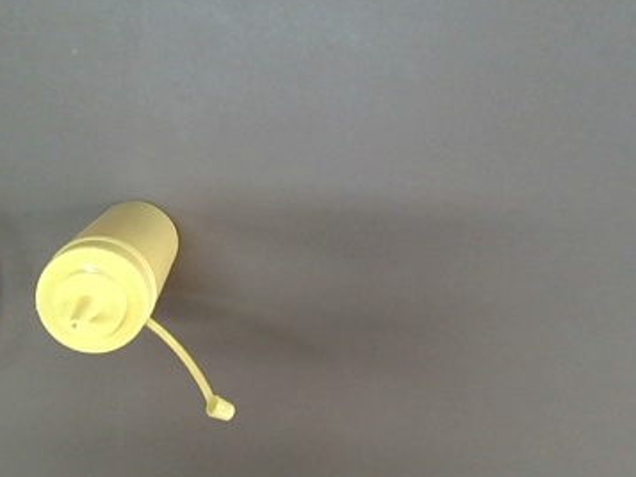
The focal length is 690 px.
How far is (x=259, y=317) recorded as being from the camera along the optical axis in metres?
0.549

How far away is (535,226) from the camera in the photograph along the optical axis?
550 mm

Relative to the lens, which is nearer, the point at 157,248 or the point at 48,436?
the point at 157,248

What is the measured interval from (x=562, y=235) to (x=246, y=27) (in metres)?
0.290

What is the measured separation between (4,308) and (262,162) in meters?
0.237

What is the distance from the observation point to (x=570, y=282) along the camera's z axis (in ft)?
1.841

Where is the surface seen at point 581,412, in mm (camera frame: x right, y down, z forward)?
(220, 146, 585)

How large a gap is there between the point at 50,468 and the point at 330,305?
0.906 feet

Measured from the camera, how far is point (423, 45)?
0.516 meters

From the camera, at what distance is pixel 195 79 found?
509 millimetres

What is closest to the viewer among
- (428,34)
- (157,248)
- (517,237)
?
(157,248)

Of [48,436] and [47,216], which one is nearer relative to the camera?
[47,216]

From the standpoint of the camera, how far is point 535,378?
0.576 m

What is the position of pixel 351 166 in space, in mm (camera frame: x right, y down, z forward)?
(25, -54, 530)

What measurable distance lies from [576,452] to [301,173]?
0.334 m

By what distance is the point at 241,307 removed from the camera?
1.792ft

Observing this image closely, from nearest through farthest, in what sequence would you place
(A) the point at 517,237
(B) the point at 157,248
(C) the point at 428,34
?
(B) the point at 157,248 < (C) the point at 428,34 < (A) the point at 517,237

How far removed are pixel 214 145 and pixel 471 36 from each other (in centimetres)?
20.5

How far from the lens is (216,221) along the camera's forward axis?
53.2 centimetres

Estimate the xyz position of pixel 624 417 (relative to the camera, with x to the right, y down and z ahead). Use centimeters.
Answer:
(25.7, 15.1, 58.9)

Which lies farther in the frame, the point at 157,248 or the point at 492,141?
the point at 492,141

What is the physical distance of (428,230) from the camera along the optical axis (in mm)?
544

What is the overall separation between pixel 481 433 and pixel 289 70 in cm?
33.6
